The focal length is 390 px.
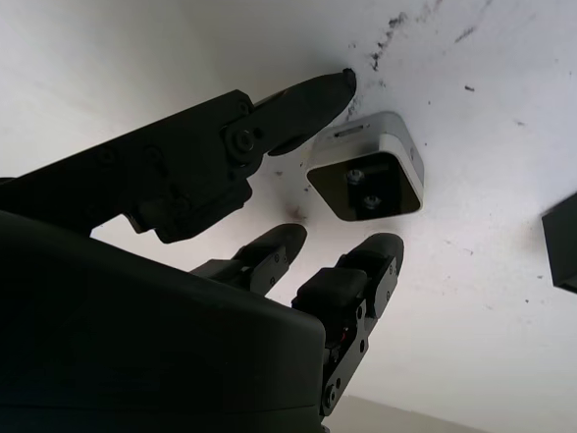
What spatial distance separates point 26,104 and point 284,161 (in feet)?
0.475

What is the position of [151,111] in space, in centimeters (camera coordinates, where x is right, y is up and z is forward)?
(-6.7, 5.2, 19.0)

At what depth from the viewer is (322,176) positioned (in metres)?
0.162

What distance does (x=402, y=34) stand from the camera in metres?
0.132

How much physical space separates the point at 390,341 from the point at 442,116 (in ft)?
0.861

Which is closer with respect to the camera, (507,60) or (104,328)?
(104,328)

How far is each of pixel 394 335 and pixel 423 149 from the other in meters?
0.224

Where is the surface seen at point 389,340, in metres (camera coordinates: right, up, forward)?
(0.094, -0.116, 0.359)

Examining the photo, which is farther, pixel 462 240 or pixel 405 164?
pixel 462 240

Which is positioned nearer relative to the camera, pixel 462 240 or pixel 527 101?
pixel 527 101

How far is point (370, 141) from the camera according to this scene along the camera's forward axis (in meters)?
0.149

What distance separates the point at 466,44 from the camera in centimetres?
13.0

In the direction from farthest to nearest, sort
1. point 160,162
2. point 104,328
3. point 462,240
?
point 462,240, point 160,162, point 104,328

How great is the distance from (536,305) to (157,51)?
0.267 meters

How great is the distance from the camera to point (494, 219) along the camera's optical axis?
19.3 cm

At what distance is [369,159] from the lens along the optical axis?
0.148m

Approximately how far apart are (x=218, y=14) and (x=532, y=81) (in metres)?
0.115

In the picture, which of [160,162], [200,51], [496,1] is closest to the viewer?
[160,162]

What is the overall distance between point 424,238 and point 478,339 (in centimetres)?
14.7

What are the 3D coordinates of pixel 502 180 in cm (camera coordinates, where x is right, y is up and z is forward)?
(9.6, 1.6, 17.1)

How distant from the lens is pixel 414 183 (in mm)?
158

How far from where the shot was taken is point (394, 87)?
150 millimetres

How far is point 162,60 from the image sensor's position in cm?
16.5
